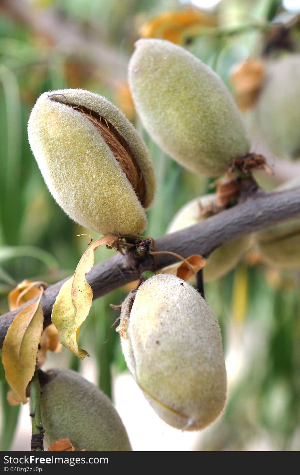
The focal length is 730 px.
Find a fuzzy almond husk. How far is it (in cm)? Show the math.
Position in the image: (174, 351)
Edges: (151, 276), (200, 428)
Size in the image = sqrt((200 - 151)**2 + (428 - 276)**2) = 160 px
True size ~ 3.7 cm
Depth = focal length * true size / size in the image = 730 * 3.7 / 160 = 16.9 cm
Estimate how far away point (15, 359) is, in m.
0.19
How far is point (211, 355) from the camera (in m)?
0.17
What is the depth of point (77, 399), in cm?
20.3
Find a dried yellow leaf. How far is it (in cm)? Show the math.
Position in the image: (77, 299)
Edges: (62, 344), (103, 236)
Size in the image = sqrt((103 - 62)**2 + (344 - 236)**2) = 116 px
True size ~ 3.0 cm
Depth = focal length * true size / size in the image = 730 * 3.0 / 116 = 18.9 cm
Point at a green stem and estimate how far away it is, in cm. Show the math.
Position in the image: (36, 415)
Edges: (35, 371), (37, 450)
Size in the image = sqrt((37 - 35)**2 + (450 - 371)**2) = 79 px
True size ~ 2.1 cm
Depth = focal length * true size / size in the image = 730 * 2.1 / 79 = 19.4 cm
